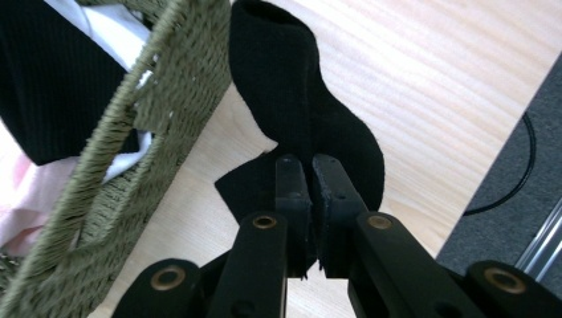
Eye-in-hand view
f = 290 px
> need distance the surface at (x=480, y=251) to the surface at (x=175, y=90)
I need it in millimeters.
1058 mm.
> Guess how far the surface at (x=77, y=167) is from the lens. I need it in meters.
0.128 m.
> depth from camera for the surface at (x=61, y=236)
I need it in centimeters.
13.8 cm.
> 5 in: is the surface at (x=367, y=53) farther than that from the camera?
Yes.
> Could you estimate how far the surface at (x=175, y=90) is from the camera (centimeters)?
16.4 cm.
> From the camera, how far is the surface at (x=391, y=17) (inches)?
9.5 in.
